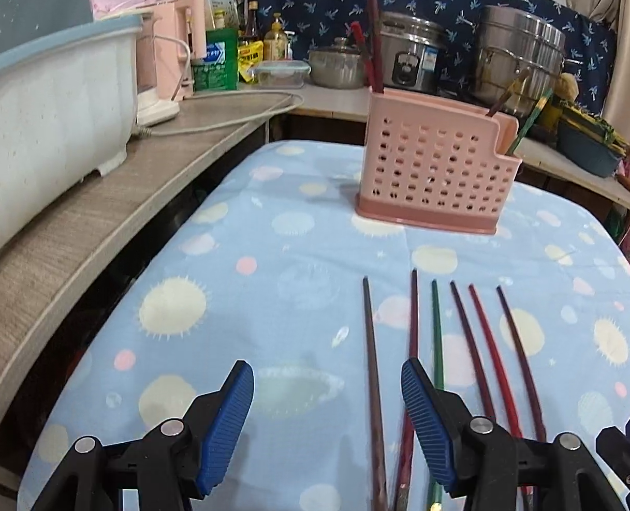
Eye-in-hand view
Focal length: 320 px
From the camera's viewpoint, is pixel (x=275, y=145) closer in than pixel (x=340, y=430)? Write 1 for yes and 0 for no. 0
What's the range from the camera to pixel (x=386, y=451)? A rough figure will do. 0.17 m
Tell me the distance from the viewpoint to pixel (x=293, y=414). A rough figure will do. 0.19 m
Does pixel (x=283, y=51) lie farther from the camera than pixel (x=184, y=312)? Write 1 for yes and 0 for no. 1
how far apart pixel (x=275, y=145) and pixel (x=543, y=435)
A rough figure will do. 0.56 m
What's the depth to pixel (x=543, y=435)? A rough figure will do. 0.16 m
